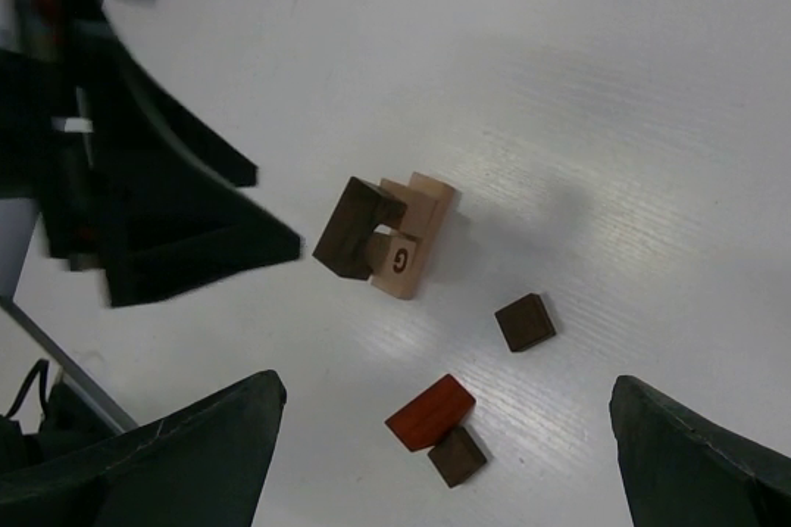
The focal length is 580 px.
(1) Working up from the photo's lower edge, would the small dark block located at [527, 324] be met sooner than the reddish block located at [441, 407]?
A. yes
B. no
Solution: B. no
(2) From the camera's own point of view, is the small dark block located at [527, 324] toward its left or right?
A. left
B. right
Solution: B. right
